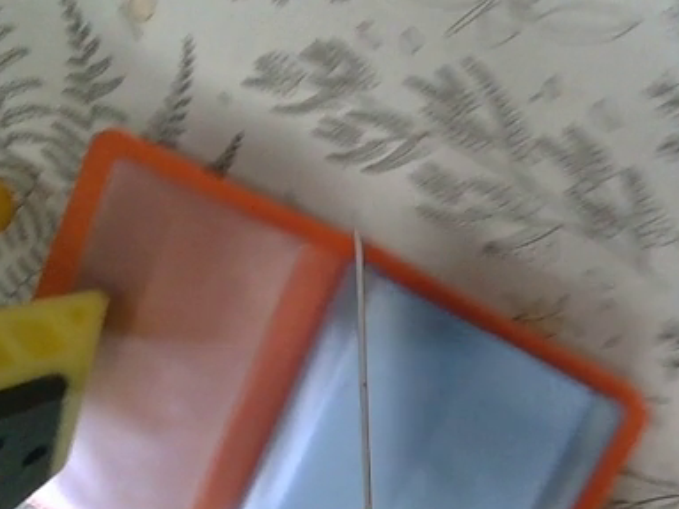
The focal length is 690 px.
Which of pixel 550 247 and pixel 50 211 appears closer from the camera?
pixel 550 247

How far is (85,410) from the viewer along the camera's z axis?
0.18m

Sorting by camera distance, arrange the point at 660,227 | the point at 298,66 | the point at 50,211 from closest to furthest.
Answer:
the point at 660,227 → the point at 298,66 → the point at 50,211

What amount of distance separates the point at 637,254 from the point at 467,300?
40 mm

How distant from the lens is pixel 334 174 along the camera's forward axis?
17.3 centimetres

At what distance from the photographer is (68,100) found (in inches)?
7.58

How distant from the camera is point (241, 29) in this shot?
17.7 centimetres

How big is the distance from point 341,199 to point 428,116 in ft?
0.10

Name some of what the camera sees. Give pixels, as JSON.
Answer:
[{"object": "thin credit card", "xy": [364, 380]}]

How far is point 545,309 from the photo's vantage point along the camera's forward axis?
16.0 centimetres

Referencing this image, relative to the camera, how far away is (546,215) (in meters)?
0.16

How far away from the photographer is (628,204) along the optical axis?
0.504ft

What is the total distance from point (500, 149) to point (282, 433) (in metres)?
0.09

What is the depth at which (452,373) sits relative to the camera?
15.6 cm

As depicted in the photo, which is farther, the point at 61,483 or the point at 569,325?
the point at 61,483

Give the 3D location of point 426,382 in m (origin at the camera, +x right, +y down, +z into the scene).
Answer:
(0.020, 0.029, 0.158)

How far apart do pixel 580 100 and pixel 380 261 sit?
59 millimetres

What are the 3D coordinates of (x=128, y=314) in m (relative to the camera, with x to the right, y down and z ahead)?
(-0.053, 0.015, 0.177)
